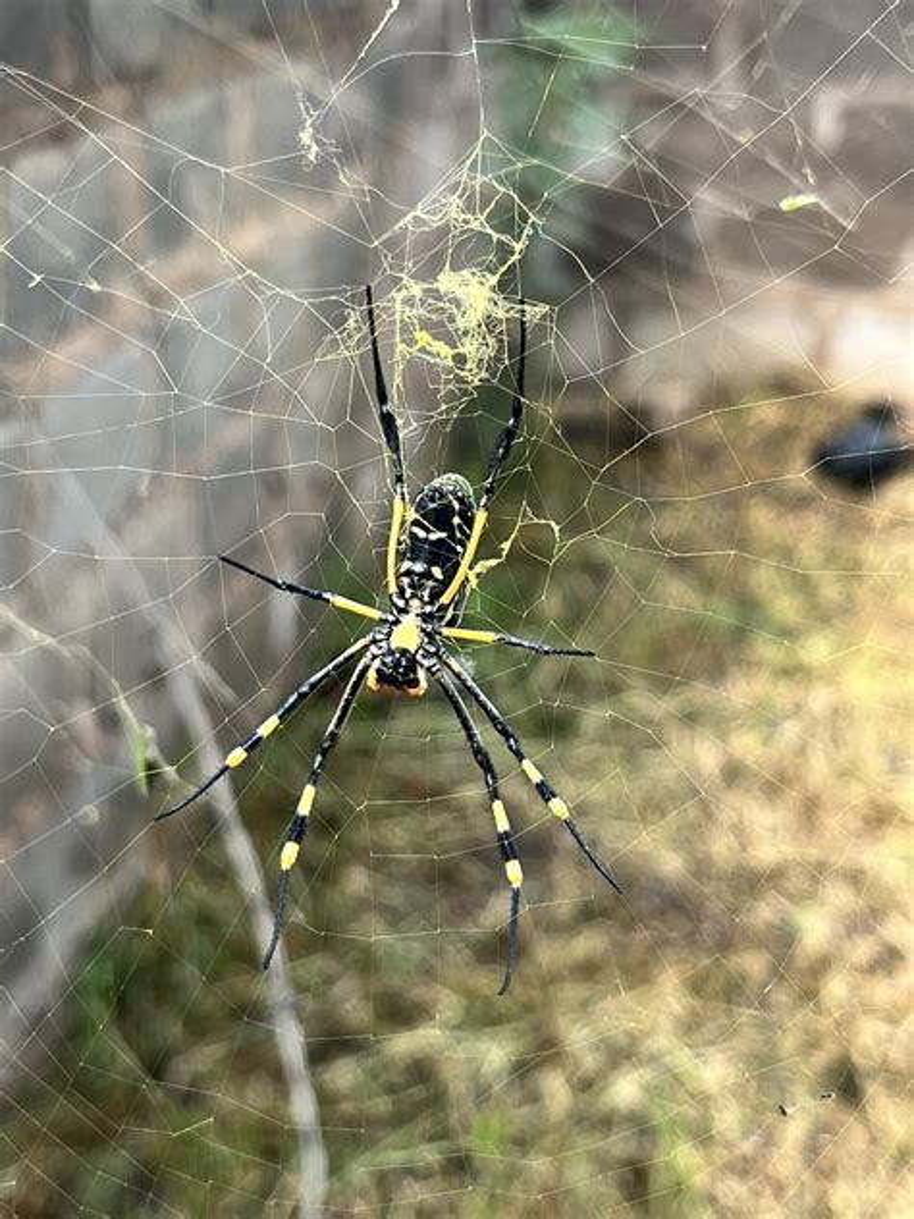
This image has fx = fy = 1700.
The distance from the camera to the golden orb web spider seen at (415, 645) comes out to 27.6 centimetres.
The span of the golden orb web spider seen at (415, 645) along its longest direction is 11.5 centimetres.
